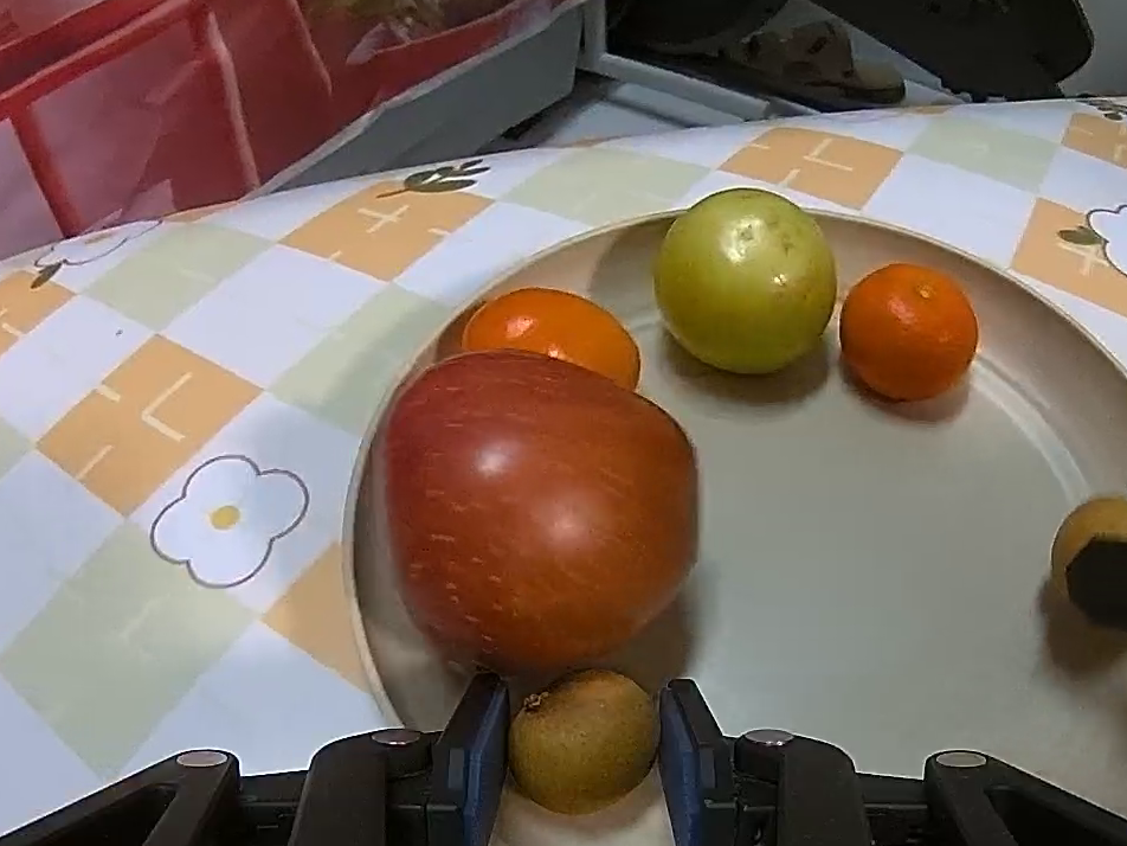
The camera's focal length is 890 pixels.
Operator: When adding a border on one side to centre the green fruit at pixel column 744, row 268, which side gets the border, right or left?
Robot: right
Operator: Suppose the image is mirrored top-to-bottom; is the red apple then positioned lower in it than the green fruit at pixel column 744, row 268?
Robot: no
Operator: To make the green fruit at pixel column 744, row 268's bounding box enclose the red apple as well, do you extend it on the left or right side?
Robot: left
Operator: If the red apple and the orange at pixel column 907, row 321 traded places in a tray, with the red apple moving to where the orange at pixel column 907, row 321 is, which way in the image would the red apple move, right or left?
Robot: right
Operator: Would the lens need a shorter focus distance for the green fruit at pixel column 744, row 268 than for the red apple?
Robot: no
